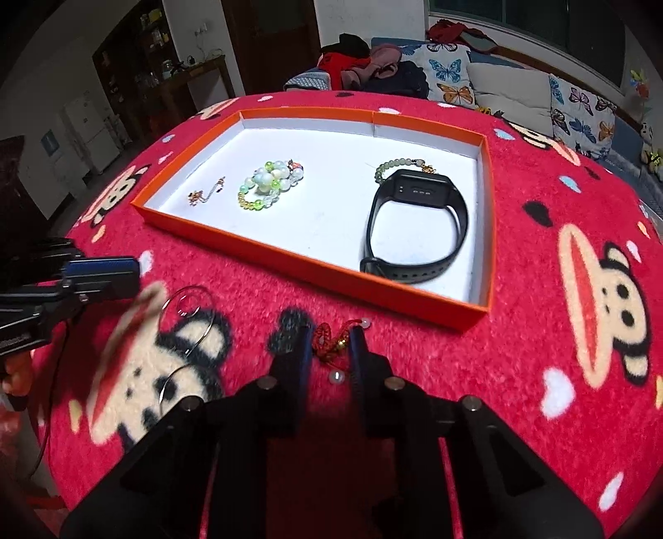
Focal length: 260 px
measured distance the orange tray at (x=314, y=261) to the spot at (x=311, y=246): 46 millimeters
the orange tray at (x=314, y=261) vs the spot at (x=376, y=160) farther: The spot at (x=376, y=160)
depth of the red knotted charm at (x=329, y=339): 131 millimeters
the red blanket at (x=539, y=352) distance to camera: 109 millimeters
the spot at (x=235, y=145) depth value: 271 millimeters
